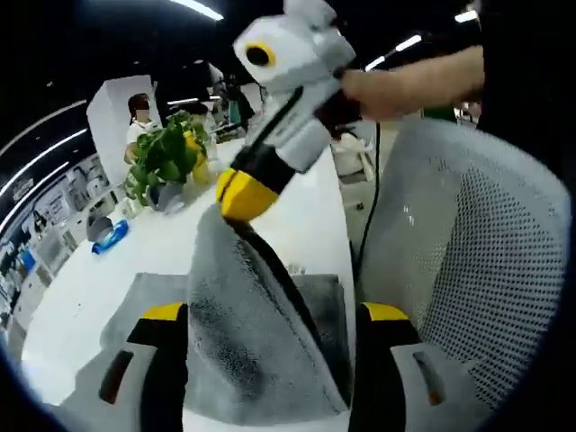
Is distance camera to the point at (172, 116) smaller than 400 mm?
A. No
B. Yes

A

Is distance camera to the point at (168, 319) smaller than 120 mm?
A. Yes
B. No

A

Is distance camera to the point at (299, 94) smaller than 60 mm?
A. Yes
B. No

B

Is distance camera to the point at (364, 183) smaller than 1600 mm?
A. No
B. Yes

B

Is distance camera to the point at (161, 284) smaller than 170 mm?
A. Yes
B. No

B

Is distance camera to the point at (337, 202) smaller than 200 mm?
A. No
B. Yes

A

